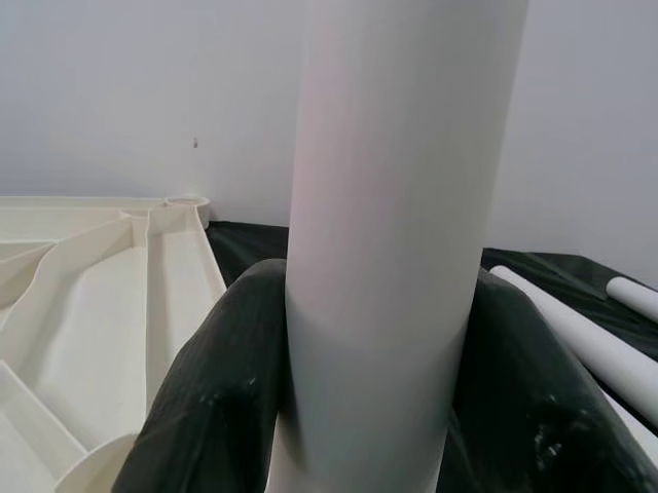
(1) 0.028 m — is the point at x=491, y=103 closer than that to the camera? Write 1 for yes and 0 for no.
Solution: 0
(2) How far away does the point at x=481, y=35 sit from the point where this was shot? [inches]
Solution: 2.2 in
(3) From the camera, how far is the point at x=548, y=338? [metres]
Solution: 0.063 m
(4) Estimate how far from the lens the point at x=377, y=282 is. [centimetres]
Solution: 6.2 cm
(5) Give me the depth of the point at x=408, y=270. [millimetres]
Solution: 62 mm
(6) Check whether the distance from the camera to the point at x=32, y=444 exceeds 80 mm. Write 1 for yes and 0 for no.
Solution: 1
